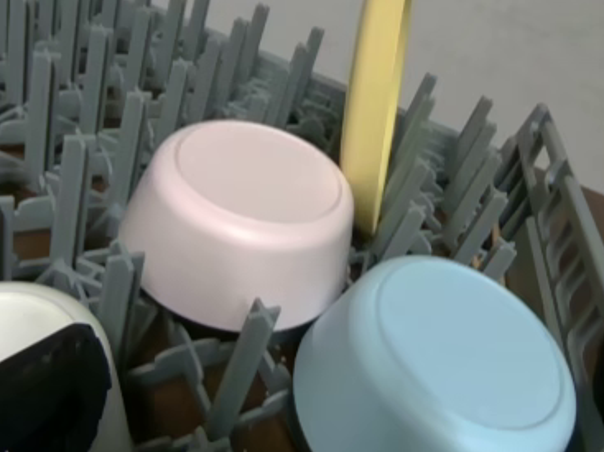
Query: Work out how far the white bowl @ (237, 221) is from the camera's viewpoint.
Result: ~22.3 centimetres
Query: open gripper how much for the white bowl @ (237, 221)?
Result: ~10.4 centimetres
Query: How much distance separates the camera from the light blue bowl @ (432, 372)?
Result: ~19.1 centimetres
